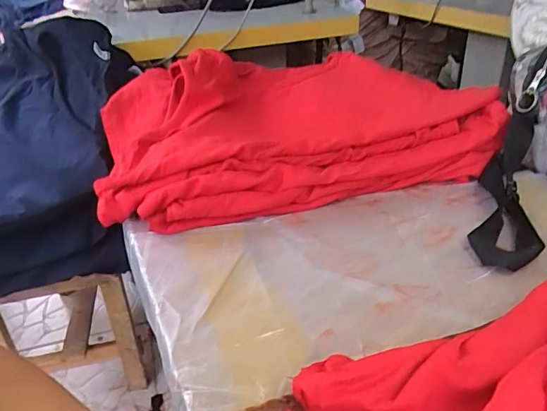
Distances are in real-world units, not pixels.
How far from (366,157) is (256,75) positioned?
0.254 metres

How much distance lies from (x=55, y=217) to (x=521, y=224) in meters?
0.591

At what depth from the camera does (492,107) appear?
580 mm

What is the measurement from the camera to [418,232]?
0.498 m

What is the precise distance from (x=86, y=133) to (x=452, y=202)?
49.5 centimetres

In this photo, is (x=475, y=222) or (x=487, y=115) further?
(x=487, y=115)

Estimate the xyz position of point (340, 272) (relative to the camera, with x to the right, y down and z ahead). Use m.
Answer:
(0.064, 0.065, 0.451)

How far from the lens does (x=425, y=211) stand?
1.741 ft

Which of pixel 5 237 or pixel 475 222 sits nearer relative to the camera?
pixel 475 222

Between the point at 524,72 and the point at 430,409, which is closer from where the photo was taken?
the point at 430,409

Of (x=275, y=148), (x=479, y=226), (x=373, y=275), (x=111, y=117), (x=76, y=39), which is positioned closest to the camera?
(x=373, y=275)

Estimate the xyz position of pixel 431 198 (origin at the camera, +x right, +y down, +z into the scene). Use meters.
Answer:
(0.187, -0.008, 0.554)

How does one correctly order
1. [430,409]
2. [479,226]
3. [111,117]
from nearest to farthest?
1. [430,409]
2. [479,226]
3. [111,117]

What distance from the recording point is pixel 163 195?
1.668 ft

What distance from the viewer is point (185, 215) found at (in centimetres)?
50.9

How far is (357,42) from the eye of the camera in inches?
51.89

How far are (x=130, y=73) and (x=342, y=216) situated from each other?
0.471m

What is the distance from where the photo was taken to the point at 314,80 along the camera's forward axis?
2.504 feet

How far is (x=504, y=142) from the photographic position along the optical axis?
566 millimetres

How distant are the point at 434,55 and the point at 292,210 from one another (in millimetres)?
1102

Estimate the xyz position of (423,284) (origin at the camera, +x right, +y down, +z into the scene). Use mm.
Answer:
(137, 72, 426)

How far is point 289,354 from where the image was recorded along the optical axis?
366 mm

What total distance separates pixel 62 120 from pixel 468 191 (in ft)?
1.847
